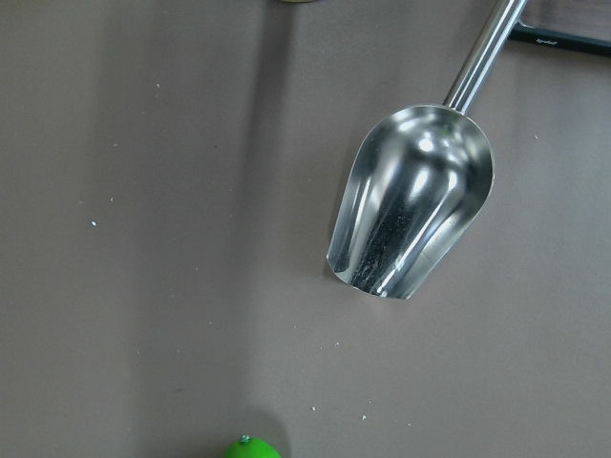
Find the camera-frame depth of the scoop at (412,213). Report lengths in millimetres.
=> Approx. 325 mm.
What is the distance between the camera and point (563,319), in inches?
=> Approx. 13.8 in.
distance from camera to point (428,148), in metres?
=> Approx. 0.315 m.
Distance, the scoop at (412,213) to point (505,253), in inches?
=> Approx. 3.5 in.
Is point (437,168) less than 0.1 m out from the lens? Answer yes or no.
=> No.
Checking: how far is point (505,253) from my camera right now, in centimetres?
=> Approx. 34.9 cm.
